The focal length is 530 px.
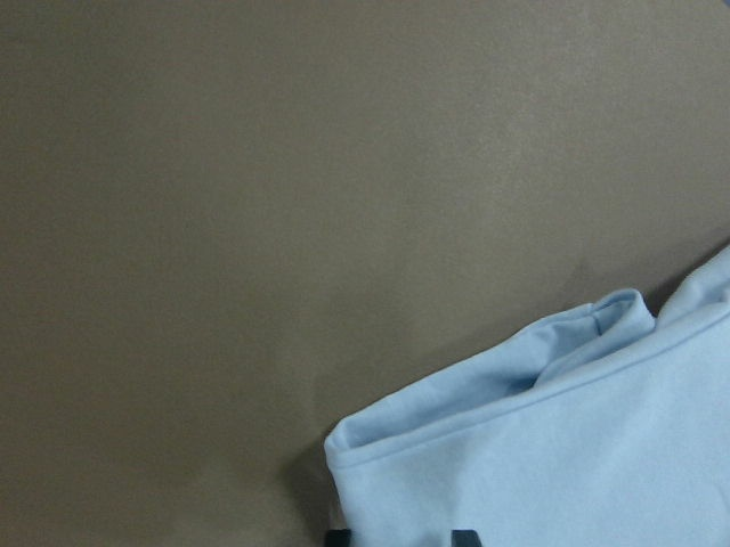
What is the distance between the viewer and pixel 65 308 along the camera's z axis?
0.478 ft

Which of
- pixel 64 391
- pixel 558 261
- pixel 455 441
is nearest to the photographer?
pixel 64 391

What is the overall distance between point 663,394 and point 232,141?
176 mm

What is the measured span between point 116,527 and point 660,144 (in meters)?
0.23

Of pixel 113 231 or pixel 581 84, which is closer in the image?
pixel 113 231

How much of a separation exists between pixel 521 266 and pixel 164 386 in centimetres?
12.4

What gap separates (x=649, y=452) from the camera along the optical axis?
0.639ft

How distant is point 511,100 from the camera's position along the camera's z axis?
0.619 feet

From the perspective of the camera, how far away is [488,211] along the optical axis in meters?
0.18

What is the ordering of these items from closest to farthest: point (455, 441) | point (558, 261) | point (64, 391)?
point (64, 391) < point (455, 441) < point (558, 261)

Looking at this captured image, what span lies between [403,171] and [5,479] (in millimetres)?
144

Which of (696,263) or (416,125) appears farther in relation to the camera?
(696,263)

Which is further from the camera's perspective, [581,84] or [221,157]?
[581,84]

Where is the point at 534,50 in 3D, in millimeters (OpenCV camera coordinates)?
(61, -82, 192)

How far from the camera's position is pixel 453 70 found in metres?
0.18

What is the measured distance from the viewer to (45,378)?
144 millimetres

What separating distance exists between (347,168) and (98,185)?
73 millimetres

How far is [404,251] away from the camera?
0.17 m

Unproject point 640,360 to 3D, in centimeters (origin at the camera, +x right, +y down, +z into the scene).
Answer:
(10.0, 3.1, 19.3)

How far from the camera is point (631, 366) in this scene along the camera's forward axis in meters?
0.19

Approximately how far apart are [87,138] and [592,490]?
0.651ft

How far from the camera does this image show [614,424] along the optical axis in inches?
7.45

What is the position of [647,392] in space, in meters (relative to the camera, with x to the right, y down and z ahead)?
(0.103, 0.042, 0.194)
